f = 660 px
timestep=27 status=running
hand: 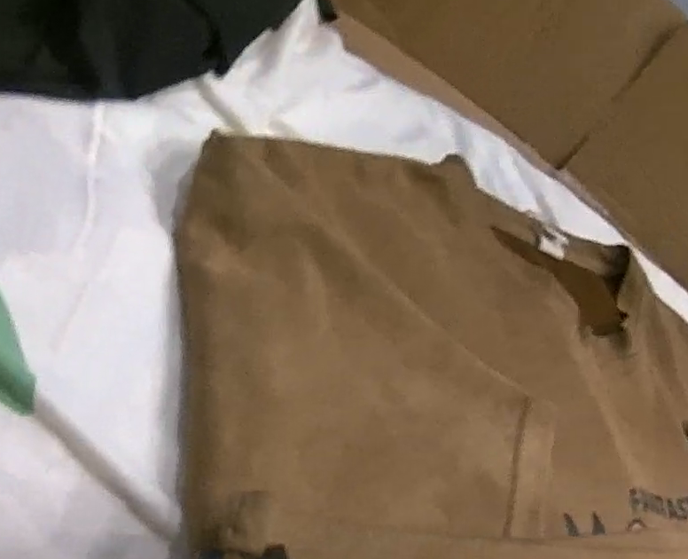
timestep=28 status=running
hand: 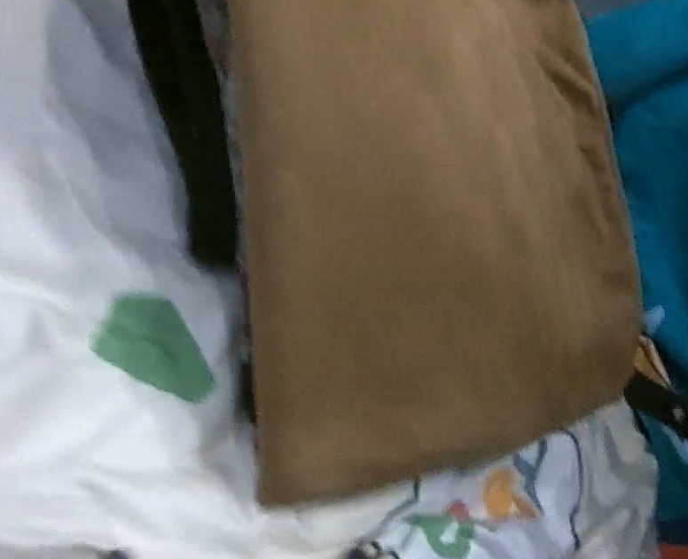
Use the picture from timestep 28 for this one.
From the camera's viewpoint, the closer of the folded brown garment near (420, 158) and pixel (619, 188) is the folded brown garment near (420, 158).
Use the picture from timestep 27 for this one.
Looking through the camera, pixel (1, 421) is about sixteen centimetres away.
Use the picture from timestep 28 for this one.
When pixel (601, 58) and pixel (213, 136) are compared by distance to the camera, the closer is pixel (213, 136).
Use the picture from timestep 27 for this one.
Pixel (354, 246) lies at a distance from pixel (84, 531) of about seventeen centimetres.
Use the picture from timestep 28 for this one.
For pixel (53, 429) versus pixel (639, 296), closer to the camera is pixel (53, 429).
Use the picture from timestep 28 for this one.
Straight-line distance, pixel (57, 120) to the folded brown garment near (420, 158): sixteen centimetres.
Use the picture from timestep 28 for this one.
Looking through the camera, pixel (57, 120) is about twenty-seven centimetres away.
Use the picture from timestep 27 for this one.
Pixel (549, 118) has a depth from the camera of sixty-seven centimetres.
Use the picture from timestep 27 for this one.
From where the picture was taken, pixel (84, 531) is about fifteen centimetres away.
